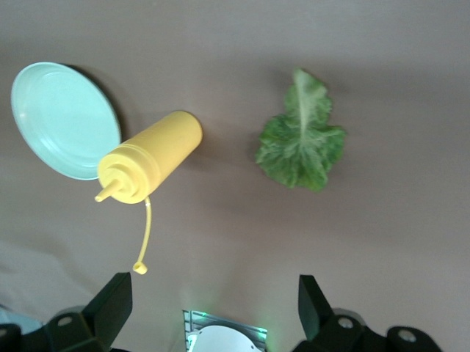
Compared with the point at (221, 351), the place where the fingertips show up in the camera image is higher.
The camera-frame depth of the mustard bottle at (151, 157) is 30.8 centimetres.
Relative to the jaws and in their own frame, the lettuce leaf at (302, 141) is 10.2 centimetres to the right, 8.2 centimetres up and 23.2 centimetres forward.
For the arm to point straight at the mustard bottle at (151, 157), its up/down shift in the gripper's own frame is 6.4 centimetres up.
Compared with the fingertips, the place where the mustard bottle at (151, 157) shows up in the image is higher.
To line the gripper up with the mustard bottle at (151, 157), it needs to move 8.0 centimetres to the left.
